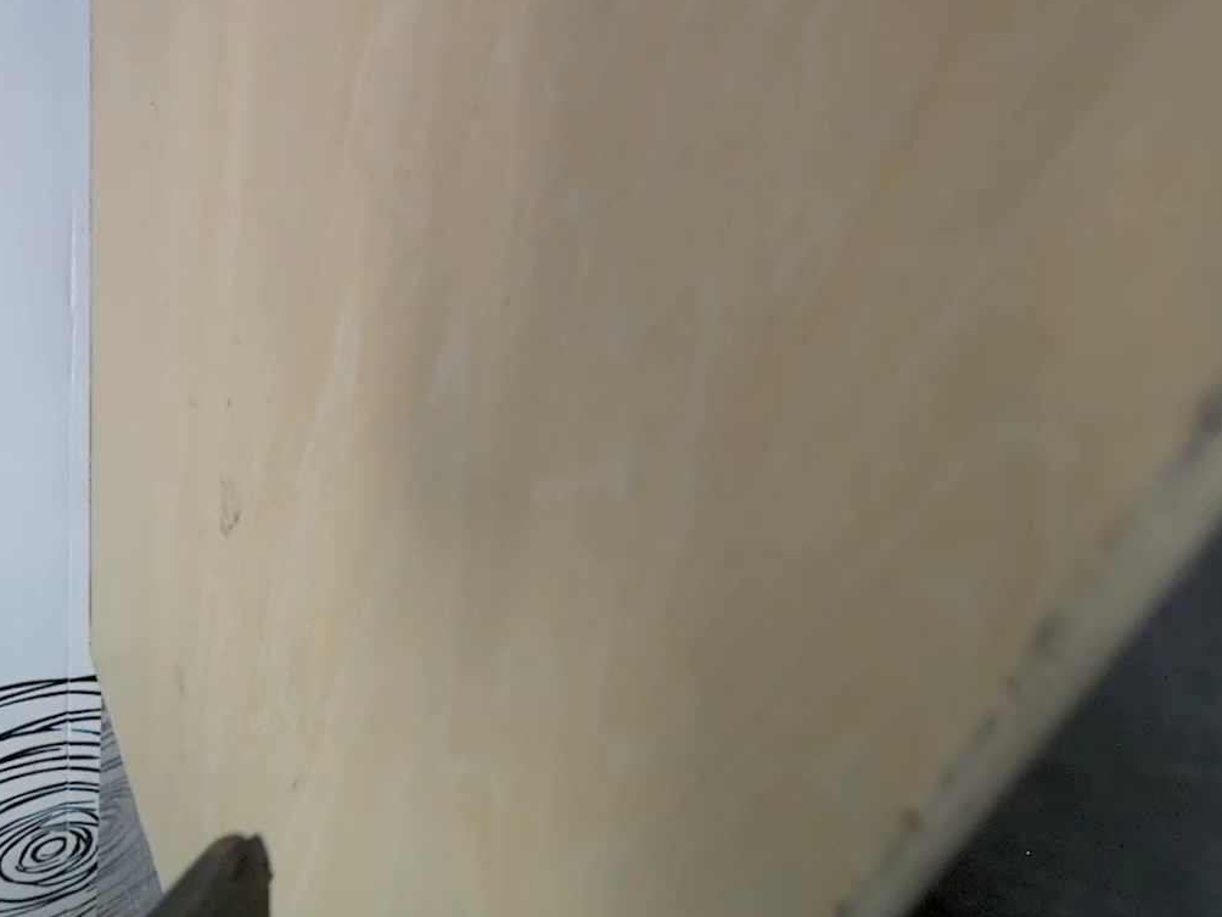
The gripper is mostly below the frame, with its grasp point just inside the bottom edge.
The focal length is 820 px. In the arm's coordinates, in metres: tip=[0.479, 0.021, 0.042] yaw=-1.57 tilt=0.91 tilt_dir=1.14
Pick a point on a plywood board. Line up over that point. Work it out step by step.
Plywood board: at (637, 20)
Spot straight below the gripper: (674, 805)
Offset right in the image ≈ -0.006 m
Offset up in the image ≈ 0.093 m
Image right, in the arm's axes = (cos(yaw), sin(yaw)) = (cos(-1.57), sin(-1.57)) = (0.001, -1.000)
Image up, in the arm's axes = (-sin(yaw), cos(yaw)) = (1.000, 0.001)
Move = offset right × image right + offset up × image up = -0.006 × (0.001, -1.000) + 0.093 × (1.000, 0.001) = (0.093, 0.006) m
Goal = tip + move = (0.479, 0.021) + (0.093, 0.006) = (0.572, 0.027) m
Length of the move = √(0.093² + 0.006²) = 0.093 m
Lined up before moving (within 0.02 m)? 0.093 ≥ 0.02, so no
